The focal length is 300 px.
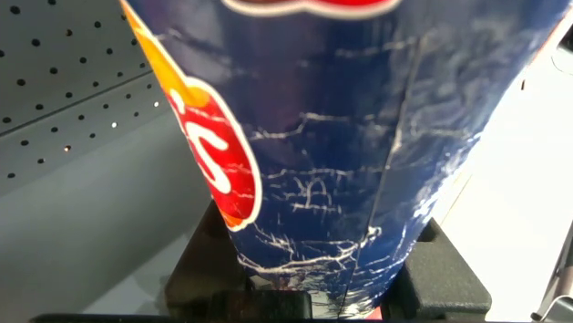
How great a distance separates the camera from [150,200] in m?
0.260

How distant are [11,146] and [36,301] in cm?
13.5

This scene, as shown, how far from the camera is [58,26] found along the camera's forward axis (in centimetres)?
23.8

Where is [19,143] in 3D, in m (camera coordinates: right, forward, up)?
(-0.229, 0.253, 0.015)

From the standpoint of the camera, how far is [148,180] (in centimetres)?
27.4

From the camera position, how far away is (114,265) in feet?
0.712

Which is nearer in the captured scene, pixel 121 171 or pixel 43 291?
pixel 43 291

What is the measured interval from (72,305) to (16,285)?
43mm

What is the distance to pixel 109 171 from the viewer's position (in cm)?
27.6

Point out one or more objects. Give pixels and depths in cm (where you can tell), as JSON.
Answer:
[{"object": "grey shelf", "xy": [76, 235], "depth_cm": 23.0}, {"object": "blue can", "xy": [359, 161]}, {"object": "pegboard", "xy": [56, 60], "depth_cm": 24.9}]

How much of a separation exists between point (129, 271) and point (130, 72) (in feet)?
0.642

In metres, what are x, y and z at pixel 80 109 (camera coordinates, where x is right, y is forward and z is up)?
(-0.197, 0.283, 0.050)

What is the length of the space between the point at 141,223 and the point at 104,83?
0.145 meters

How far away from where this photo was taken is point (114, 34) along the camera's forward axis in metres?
0.272

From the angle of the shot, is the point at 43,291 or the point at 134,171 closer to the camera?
the point at 43,291

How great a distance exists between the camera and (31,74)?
0.240 m

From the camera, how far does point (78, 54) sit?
0.850ft
